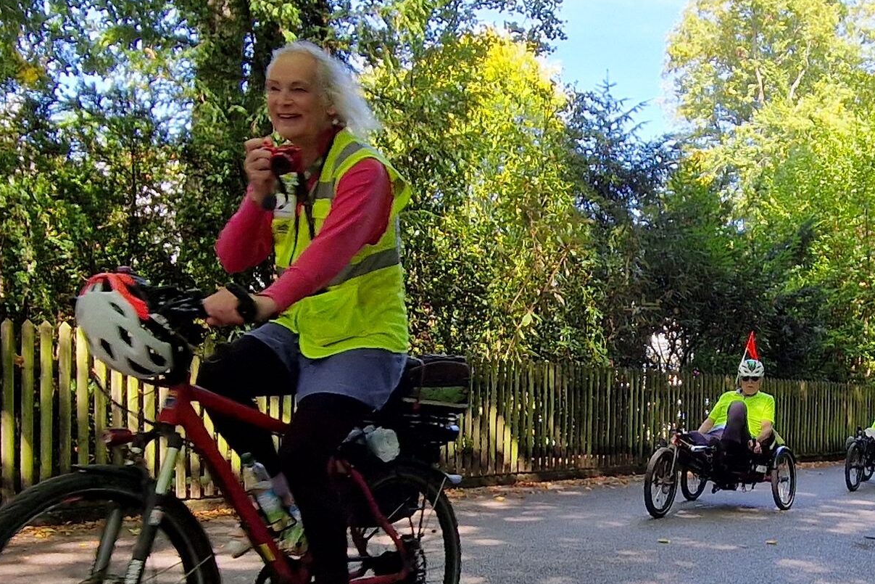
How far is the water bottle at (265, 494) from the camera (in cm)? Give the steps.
Edges: (244, 455), (284, 530)
True span ≈ 27.6 cm
Apparent span = sqrt((284 - 244)^2 + (530 - 455)^2) = 85 px
Focal length ≈ 1000 px
Distance from the camera = focal length * true span / apparent span = 1000 * 27.6 / 85 = 324.7 cm
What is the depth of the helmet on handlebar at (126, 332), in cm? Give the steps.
Edges: (90, 276), (163, 380)
True span ≈ 33.7 cm
Apparent span = sqrt((163 - 90)^2 + (380 - 276)^2) = 127 px
Distance from the camera = focal length * true span / apparent span = 1000 * 33.7 / 127 = 265.4 cm
